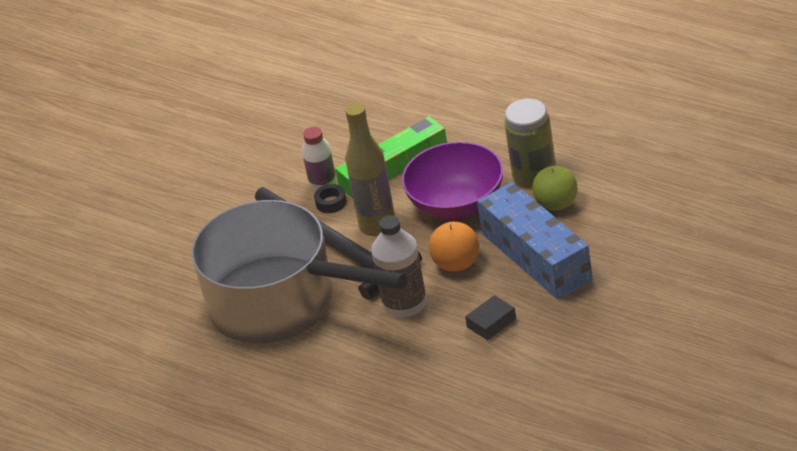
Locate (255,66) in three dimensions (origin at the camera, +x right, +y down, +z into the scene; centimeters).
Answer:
(-24.4, -27.2, 446.3)

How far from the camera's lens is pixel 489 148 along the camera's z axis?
4.114 metres

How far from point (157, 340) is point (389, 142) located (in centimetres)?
51.5

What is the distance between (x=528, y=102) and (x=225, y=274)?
1.777ft

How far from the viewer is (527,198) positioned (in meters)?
3.989

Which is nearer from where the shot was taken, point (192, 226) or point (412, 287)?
point (412, 287)

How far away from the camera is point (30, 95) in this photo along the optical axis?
4491mm

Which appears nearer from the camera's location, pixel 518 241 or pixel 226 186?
pixel 518 241

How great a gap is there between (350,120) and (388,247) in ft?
0.730

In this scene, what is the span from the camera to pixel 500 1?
450.3 cm

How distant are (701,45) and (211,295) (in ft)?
3.194

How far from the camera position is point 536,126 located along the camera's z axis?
4.038 meters

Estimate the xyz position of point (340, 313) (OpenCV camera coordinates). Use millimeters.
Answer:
(-87, 133, 3959)

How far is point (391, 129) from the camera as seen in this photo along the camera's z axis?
4.279 metres

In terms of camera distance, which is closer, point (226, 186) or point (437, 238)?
point (437, 238)

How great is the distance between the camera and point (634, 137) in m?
4.174

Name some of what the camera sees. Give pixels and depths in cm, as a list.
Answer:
- box (491, 318): 386.8 cm
- bottle (398, 260): 385.9 cm

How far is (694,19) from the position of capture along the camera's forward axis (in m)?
4.387
